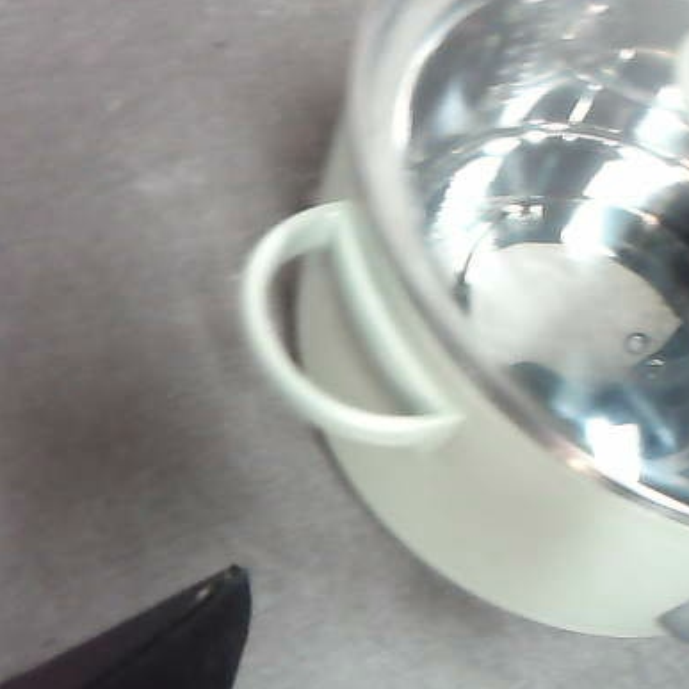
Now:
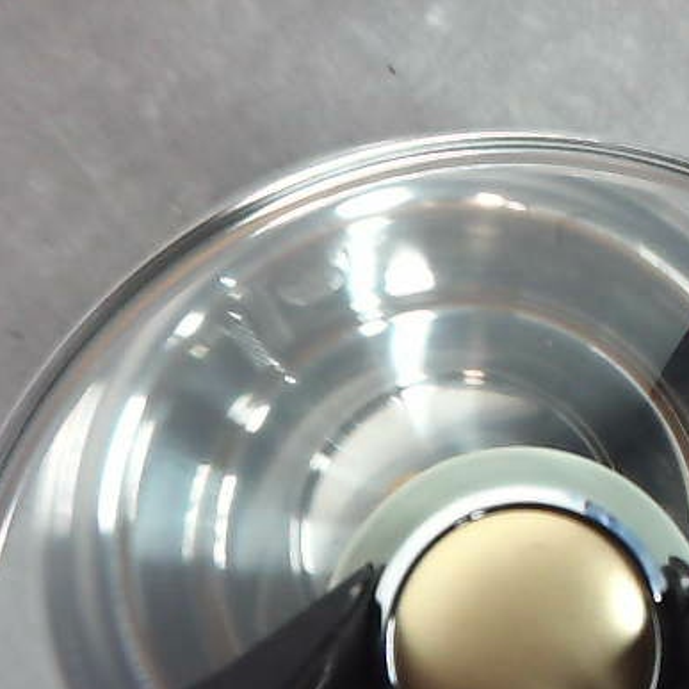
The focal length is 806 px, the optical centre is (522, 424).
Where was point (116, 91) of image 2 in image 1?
out of view
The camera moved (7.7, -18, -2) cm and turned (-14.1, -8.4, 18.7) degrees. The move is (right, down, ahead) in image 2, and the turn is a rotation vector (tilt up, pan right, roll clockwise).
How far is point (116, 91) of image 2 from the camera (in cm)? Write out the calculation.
Same point in image 1: out of view, so can't triangulate
Estimated depth ≈ 41.6 cm
